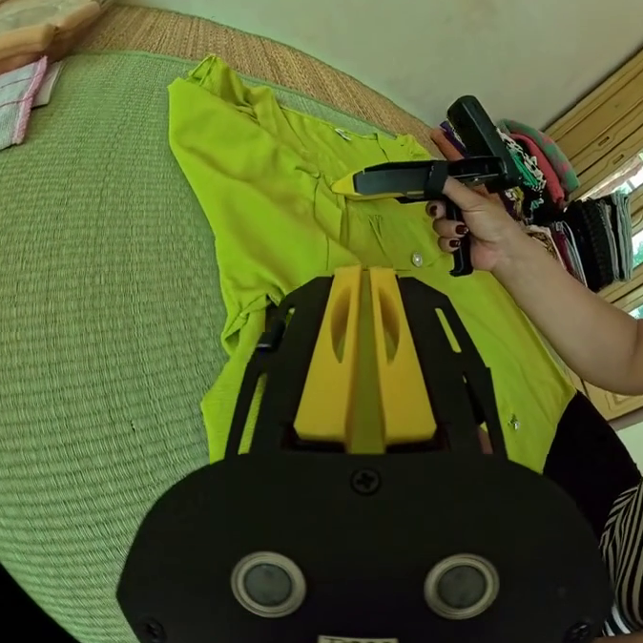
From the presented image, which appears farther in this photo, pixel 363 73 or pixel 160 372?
pixel 363 73

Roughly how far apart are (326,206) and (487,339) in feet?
1.317

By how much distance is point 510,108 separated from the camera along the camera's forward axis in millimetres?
1031

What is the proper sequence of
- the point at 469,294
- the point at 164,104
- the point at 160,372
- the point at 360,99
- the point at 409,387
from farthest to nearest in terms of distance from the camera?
the point at 360,99, the point at 469,294, the point at 164,104, the point at 160,372, the point at 409,387

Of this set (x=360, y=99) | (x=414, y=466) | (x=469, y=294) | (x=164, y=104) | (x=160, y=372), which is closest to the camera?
(x=414, y=466)

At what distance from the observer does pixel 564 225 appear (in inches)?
43.27

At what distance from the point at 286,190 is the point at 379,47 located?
2.984 feet

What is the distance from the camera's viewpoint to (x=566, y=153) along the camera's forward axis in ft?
3.882

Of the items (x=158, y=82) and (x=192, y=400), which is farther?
(x=158, y=82)

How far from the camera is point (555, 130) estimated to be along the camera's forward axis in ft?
3.882

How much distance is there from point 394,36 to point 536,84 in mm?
1143

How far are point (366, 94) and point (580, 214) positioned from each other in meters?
1.434

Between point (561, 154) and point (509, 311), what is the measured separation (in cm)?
137.2

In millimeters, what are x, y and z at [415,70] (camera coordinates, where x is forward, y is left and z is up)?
(755, -362, 1054)

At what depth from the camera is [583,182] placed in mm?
1146

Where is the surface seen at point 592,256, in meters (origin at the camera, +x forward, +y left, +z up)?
(0.994, -1.559, 0.315)

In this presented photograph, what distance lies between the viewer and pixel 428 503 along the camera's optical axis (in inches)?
1.83

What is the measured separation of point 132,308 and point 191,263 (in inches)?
2.88

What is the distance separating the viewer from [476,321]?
0.480 metres

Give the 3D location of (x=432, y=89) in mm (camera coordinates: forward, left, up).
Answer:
(868, -490, 1079)

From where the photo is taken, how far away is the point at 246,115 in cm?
32.9

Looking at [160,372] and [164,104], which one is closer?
[160,372]

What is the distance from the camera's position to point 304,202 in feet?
1.125
